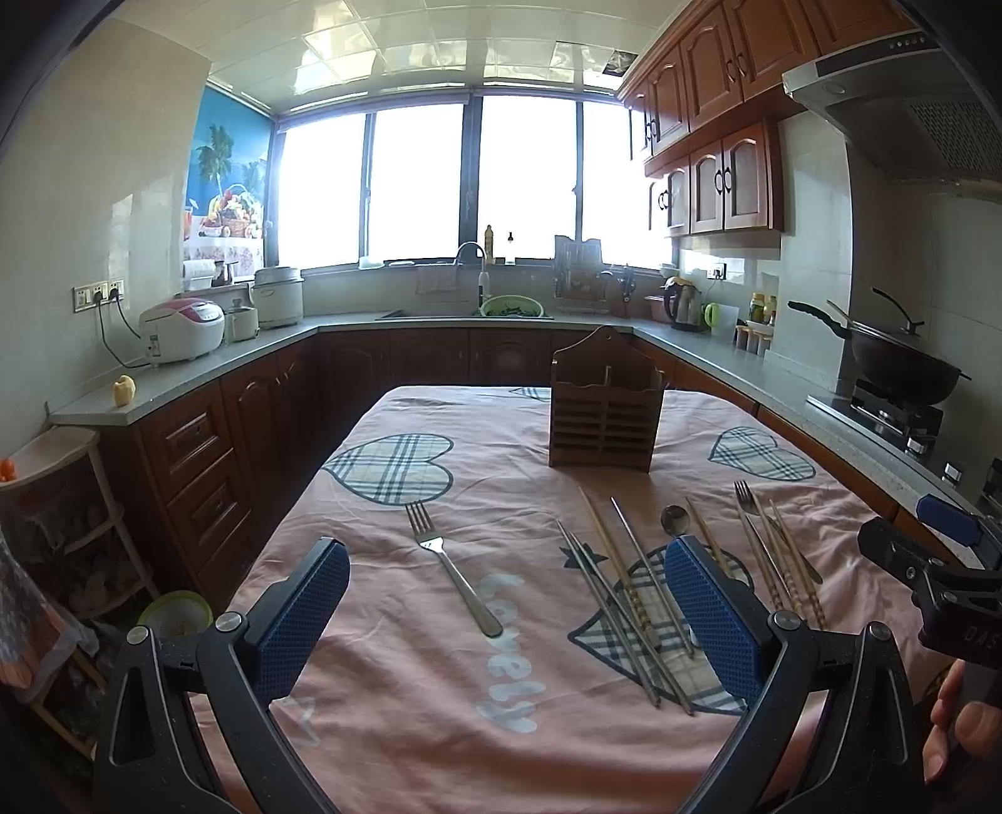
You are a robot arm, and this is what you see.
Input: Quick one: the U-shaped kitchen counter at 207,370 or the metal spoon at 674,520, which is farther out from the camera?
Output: the U-shaped kitchen counter
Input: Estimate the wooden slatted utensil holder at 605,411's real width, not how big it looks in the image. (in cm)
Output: 15 cm
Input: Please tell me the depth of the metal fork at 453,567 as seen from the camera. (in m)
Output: 0.33 m
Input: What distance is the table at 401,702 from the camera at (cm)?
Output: 20 cm
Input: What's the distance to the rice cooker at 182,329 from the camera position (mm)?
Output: 888 mm
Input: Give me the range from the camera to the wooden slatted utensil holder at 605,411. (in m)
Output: 0.48 m
